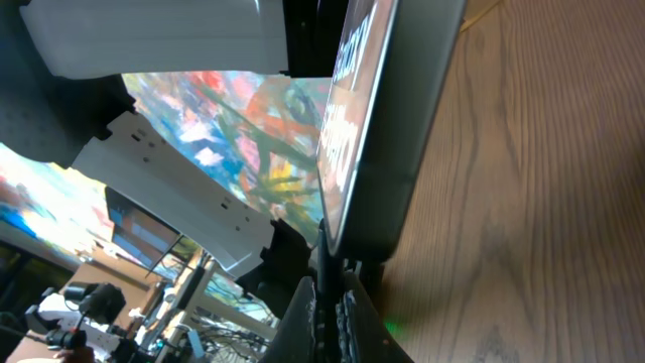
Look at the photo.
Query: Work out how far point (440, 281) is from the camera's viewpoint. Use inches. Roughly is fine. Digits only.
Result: 13
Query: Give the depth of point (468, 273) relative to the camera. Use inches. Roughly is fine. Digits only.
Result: 12
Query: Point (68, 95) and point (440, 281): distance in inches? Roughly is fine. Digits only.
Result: 15
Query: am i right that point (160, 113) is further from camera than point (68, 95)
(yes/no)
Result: yes
